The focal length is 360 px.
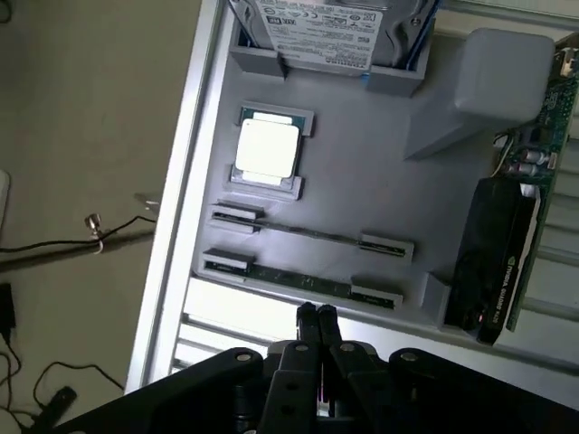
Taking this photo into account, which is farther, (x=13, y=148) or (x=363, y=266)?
(x=13, y=148)

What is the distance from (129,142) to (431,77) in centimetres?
114.1

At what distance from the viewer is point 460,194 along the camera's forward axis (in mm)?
251

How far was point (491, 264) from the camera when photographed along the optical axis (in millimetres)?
190

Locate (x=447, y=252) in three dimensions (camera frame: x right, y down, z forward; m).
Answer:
(0.113, 0.023, 0.254)

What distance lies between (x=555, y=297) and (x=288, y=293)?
196mm

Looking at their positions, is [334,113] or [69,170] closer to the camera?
[334,113]

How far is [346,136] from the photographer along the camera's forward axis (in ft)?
0.854

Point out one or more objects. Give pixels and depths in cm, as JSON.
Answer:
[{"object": "hard drive", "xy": [330, 31], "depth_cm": 18.9}, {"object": "grey tray", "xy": [380, 181], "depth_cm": 25.8}, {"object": "processor", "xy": [267, 149], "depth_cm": 25.5}, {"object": "upright graphics card", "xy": [507, 262], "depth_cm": 18.2}]

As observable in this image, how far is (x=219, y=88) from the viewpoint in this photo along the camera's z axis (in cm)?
27.8

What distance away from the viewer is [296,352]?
0.362ft

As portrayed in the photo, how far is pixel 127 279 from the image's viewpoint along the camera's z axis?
120.1 centimetres

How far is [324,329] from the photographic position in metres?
0.137

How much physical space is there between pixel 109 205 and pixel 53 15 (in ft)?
2.251

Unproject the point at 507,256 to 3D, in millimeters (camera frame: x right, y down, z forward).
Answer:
(112, 18, 182)

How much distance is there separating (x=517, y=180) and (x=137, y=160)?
46.68 inches

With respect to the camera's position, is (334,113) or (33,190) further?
(33,190)

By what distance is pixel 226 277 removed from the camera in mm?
252
